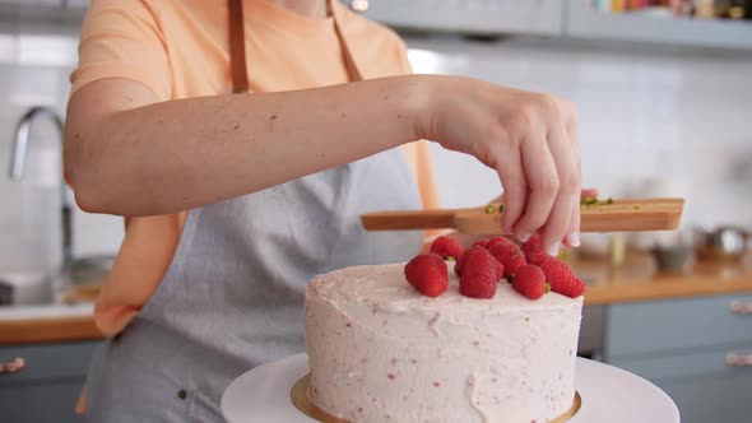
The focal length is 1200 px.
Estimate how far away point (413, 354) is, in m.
1.064
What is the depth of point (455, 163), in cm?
268.8
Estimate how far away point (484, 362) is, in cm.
106.7
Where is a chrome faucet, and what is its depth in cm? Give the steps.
Location: (21, 162)
Endpoints: (24, 114), (70, 268)
Span in the image = √((70 − 24)² + (268 − 114)²) = 161 px
Real span ≈ 28.0 cm
Distance from the camera = focal length × real span / span in the image = 1200 × 28.0 / 161 = 208.7 cm
